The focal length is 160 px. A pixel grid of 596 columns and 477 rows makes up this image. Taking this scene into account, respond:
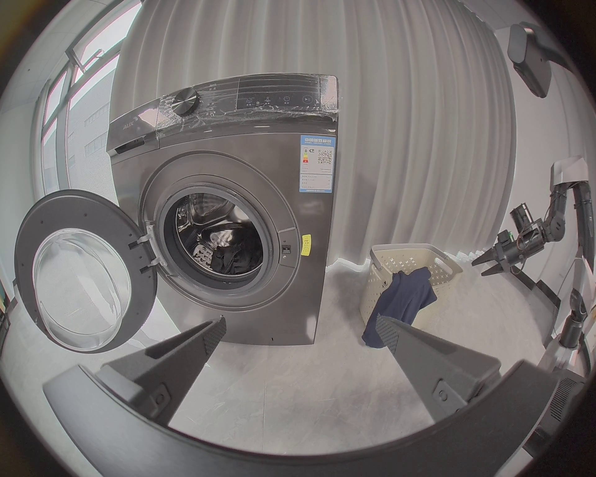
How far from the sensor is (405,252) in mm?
678

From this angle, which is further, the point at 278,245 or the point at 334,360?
the point at 334,360

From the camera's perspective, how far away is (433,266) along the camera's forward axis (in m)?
0.643

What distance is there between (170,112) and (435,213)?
4.815ft

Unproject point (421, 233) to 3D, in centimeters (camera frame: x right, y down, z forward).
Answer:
(92.1, -4.0, 101.9)

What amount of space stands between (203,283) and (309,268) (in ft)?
1.088

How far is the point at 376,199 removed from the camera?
877 millimetres

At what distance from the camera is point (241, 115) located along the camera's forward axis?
0.795 ft

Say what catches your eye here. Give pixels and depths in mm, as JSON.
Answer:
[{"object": "drum", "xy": [213, 240], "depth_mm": 705}]

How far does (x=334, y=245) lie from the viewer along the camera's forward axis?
41.32 inches

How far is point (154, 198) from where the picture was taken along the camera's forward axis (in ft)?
1.046

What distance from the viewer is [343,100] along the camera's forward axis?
0.621 meters

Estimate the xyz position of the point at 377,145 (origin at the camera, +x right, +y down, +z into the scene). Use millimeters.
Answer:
(437, -514, 753)

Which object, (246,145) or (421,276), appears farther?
(421,276)

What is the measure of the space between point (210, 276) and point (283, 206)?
1.189ft

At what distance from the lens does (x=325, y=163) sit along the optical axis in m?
0.296

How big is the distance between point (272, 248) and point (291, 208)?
0.358 feet

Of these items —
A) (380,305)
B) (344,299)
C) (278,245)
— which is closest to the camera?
(278,245)
